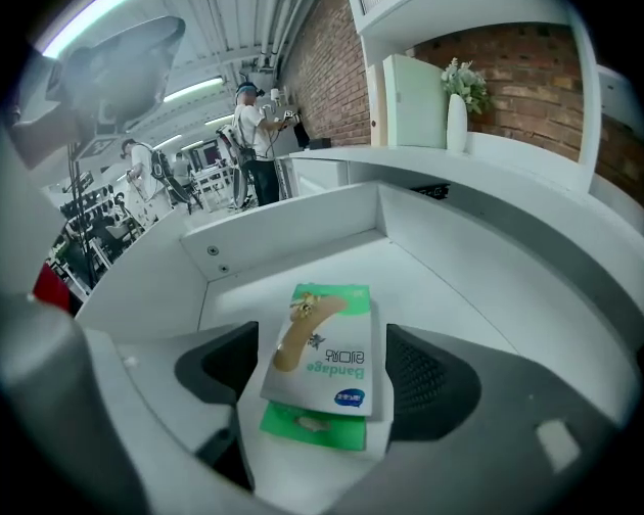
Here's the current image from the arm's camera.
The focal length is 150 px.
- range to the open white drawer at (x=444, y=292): 15.0 cm
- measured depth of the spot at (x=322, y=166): 26.3 cm
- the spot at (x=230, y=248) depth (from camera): 19.0 cm
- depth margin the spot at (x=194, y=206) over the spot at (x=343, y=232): 297.9 cm
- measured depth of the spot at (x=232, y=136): 104.7 cm
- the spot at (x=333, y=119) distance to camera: 116.8 cm
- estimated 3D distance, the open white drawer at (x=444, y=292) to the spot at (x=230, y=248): 27.1 cm
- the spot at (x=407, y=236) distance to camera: 20.1 cm
